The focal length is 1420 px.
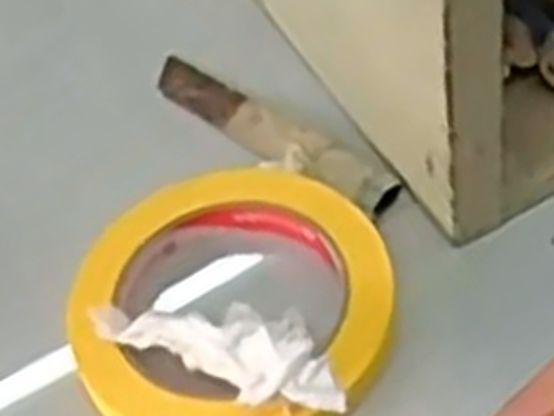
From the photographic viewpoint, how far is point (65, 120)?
1.874 ft

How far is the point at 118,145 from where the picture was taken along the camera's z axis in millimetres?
558

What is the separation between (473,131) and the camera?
0.457 metres

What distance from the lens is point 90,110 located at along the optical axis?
571 millimetres

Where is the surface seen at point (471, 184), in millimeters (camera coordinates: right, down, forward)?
(66, -8, 477)

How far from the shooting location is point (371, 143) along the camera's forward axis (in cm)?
53.0

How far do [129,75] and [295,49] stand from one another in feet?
0.220

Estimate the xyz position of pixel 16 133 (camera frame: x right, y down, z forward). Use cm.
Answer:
(-10.2, -2.9, 57.2)

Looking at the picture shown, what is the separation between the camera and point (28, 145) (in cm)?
56.8

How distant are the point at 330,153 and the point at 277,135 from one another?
2.5cm

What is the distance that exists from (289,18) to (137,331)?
15.8 cm

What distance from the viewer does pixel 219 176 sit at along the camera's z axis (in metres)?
0.520

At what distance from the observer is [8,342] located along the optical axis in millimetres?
513

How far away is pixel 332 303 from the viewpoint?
487 mm

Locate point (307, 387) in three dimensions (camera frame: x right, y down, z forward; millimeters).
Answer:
(10, 56, 444)

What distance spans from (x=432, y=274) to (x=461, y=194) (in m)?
0.034
